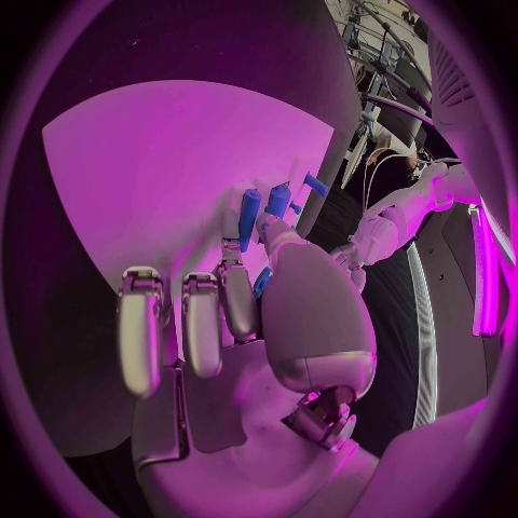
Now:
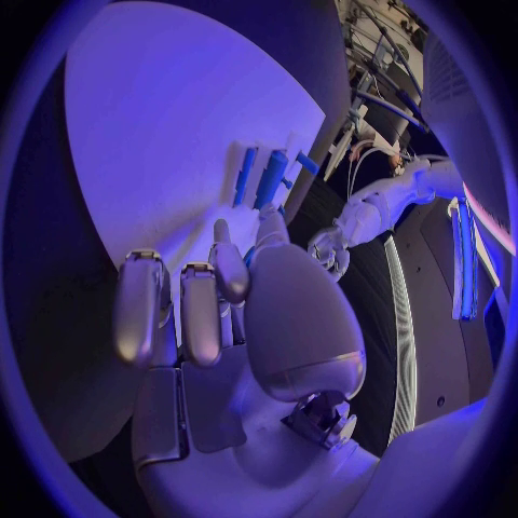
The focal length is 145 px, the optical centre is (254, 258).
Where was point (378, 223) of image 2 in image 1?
[395, 239]
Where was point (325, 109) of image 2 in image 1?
[333, 123]
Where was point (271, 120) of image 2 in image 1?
[270, 154]
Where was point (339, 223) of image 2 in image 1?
[354, 241]
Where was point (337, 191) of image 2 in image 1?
[356, 198]
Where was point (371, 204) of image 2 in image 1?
[387, 218]
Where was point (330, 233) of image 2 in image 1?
[345, 252]
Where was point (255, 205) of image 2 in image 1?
[260, 239]
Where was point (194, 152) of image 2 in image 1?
[191, 209]
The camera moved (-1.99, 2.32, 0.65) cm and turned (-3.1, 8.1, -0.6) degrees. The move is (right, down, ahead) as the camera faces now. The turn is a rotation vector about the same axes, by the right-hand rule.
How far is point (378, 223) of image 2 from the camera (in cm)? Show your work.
Same point in image 1: (395, 239)
Lens distortion: too large to triangulate
Depth ~ 28.1 cm
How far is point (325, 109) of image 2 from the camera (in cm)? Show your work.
Same point in image 1: (333, 123)
Lens distortion: too large to triangulate
Depth ~ 23.4 cm
